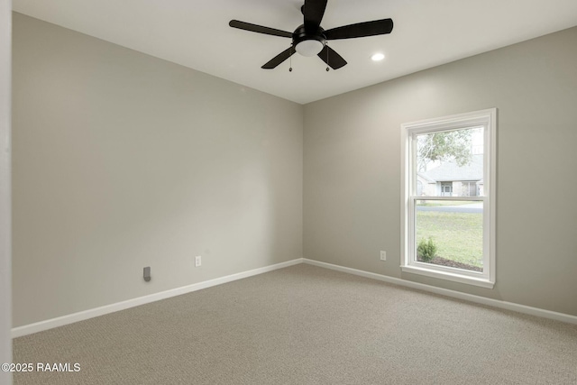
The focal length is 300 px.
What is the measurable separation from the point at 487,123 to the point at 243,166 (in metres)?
2.91

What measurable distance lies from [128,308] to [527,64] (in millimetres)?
4607

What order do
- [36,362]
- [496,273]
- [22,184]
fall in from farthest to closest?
[496,273] → [22,184] → [36,362]

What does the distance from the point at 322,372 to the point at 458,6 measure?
2929mm

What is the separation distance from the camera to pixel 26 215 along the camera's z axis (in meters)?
2.50

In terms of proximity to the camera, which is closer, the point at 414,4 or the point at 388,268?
the point at 414,4

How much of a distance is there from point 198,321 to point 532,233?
3264mm

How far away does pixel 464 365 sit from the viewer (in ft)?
6.80

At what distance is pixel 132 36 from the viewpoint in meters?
2.86

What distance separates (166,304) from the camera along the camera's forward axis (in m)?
3.16

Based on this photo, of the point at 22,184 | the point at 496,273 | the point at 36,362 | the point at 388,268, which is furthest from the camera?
the point at 388,268

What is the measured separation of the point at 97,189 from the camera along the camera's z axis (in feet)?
9.43

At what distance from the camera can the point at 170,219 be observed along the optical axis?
3.39m

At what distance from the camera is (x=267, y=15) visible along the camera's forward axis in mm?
2520

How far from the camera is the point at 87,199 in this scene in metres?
2.81

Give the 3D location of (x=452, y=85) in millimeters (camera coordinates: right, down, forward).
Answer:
(1839, -1206, 3373)

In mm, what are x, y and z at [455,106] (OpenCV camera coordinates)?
(1867, -956, 3350)

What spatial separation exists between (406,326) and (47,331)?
3084 millimetres

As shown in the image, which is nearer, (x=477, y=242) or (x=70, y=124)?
(x=70, y=124)

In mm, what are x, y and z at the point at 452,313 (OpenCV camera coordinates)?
(1598, 1179, 2930)

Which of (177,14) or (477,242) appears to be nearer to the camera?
(177,14)

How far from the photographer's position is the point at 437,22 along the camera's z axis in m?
2.60

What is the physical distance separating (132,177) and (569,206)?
4169mm
